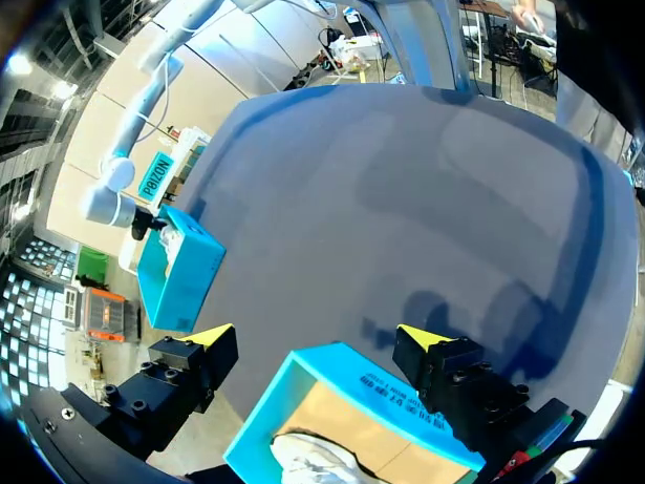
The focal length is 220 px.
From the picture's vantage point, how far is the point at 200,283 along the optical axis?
21.74 inches

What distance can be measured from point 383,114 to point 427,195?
259mm

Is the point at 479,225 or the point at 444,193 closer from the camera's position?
the point at 479,225

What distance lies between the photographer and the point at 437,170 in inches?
14.49

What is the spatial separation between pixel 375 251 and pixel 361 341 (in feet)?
0.520

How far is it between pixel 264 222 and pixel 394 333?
1.301 ft

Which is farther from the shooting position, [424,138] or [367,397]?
[424,138]

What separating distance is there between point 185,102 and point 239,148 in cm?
163.8

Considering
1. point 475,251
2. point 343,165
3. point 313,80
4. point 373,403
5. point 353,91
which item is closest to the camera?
point 373,403

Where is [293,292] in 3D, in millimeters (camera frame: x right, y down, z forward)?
(-59, 102, 438)

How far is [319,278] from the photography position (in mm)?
420

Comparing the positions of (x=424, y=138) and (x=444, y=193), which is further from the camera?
(x=424, y=138)

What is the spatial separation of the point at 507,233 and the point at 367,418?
386 millimetres

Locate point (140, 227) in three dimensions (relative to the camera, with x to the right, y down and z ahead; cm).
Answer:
(-59.1, -5.0, 53.9)

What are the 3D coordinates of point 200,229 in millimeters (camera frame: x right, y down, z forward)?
(-399, -42, 651)

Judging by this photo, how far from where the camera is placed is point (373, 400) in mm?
198

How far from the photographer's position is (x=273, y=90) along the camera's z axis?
2.085 metres

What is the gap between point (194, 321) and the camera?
0.569 meters

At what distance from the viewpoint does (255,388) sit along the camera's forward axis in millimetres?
403

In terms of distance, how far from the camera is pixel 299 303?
423 mm

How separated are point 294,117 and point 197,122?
1814 mm

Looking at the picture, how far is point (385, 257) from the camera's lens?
0.371m

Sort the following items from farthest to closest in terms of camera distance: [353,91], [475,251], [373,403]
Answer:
[353,91]
[475,251]
[373,403]
